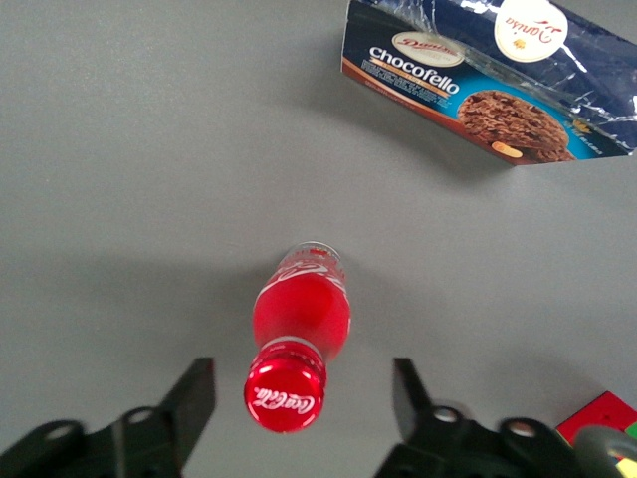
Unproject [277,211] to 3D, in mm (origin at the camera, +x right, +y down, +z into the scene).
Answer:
(-37, -22, 307)

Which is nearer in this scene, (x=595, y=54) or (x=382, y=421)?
(x=595, y=54)

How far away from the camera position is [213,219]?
309mm

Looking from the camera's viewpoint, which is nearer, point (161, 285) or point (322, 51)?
point (322, 51)

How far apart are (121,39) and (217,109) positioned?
90 mm

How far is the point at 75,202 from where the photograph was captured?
30.9 centimetres

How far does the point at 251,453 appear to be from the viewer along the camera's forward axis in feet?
1.101

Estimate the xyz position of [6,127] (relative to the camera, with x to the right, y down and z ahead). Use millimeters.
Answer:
(-252, -89, 302)

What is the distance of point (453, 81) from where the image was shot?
0.225m

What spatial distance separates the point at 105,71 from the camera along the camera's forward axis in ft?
0.968

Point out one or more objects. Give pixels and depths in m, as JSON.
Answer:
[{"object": "coke bottle", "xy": [300, 317], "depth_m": 0.163}, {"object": "box", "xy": [486, 79], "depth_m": 0.202}]

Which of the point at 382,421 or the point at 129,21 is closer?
the point at 129,21

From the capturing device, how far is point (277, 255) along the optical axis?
312 millimetres

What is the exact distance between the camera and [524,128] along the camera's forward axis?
0.753ft

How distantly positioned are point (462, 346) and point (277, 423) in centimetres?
23.4

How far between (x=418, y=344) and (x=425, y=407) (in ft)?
0.737

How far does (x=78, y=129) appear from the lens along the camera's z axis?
0.988ft

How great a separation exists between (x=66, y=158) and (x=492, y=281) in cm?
35.8
